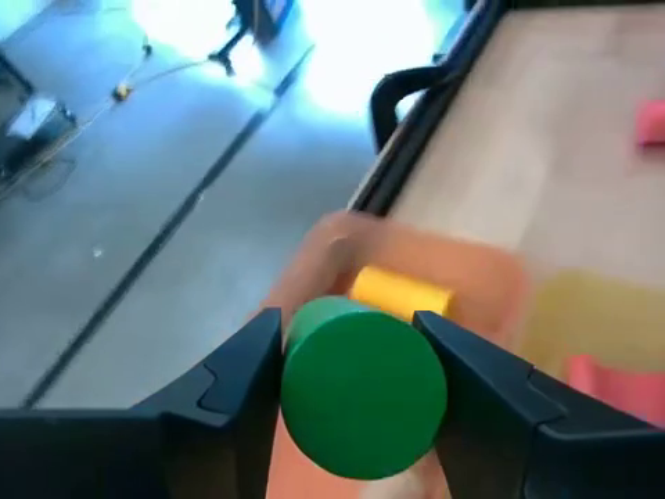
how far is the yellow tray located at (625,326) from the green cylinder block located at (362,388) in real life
0.248 meters
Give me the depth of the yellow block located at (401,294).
0.280 meters
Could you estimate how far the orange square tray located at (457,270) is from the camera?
0.265 meters
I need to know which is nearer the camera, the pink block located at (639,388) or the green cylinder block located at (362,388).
The green cylinder block
